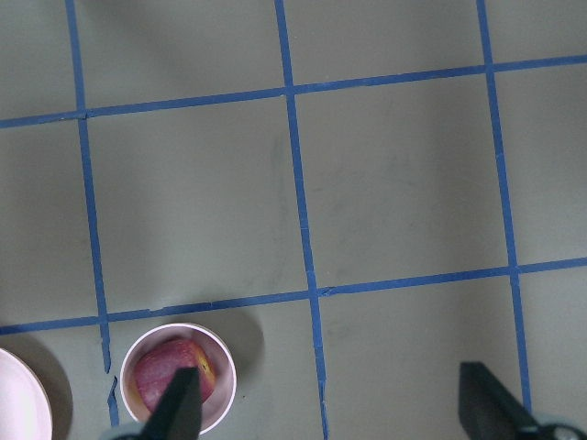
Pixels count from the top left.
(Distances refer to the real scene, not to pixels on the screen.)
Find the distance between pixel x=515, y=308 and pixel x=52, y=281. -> 538 millimetres
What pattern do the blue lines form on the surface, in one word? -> Grid
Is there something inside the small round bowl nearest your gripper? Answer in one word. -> Yes
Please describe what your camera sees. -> I see a greyish tabletop divided by blue lines into large rectangles. Near the bottom left is a small pale pink bowl holding a reddish object, with part of another pale round dish at the left edge. Dark, blurry gripper fingers show along the bottom edge.
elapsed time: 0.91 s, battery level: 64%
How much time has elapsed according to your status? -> The elapsed time is 0.91 s.
